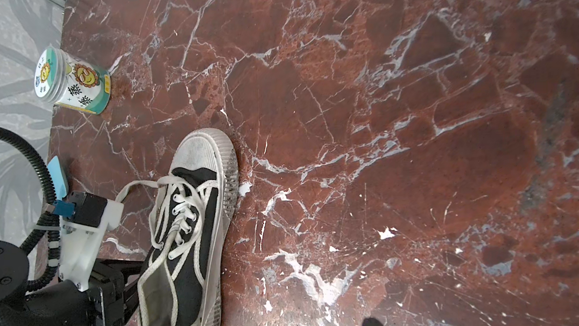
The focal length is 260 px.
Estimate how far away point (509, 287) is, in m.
0.190
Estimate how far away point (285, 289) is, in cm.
27.8
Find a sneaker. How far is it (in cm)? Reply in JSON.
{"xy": [197, 193], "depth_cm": 29.1}
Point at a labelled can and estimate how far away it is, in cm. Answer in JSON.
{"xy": [72, 84], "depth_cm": 43.0}
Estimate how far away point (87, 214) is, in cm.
27.5
